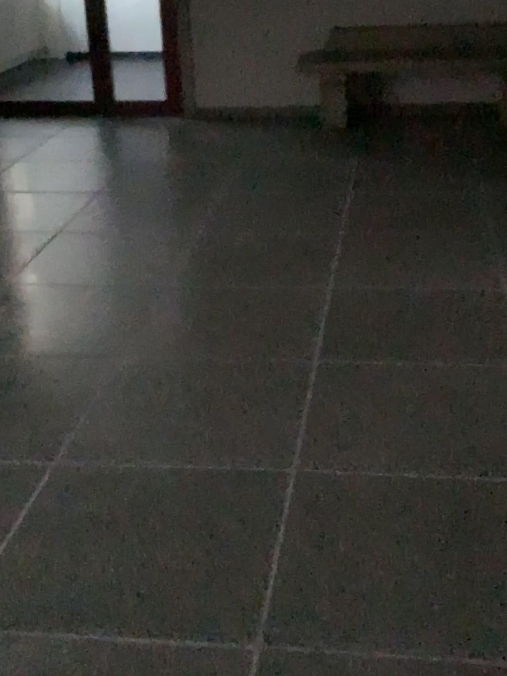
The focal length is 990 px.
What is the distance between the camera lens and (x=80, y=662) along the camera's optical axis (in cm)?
211

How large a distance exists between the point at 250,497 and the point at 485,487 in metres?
0.61

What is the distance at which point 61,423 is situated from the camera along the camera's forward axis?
3044 mm

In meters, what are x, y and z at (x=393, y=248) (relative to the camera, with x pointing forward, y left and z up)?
(4.28, -0.61, 0.39)

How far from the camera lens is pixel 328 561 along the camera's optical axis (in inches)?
93.2

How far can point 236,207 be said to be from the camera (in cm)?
492

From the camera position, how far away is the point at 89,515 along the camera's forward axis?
8.51ft

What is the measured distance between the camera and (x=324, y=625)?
7.12ft

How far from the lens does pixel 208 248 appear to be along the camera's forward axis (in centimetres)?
440

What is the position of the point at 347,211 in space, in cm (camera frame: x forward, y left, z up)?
(478, -46, 62)

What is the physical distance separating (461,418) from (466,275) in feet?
3.78

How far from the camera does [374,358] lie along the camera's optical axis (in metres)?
3.32

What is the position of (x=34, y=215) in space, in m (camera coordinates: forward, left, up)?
(4.94, 1.10, 0.61)

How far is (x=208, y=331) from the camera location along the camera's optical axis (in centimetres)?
360
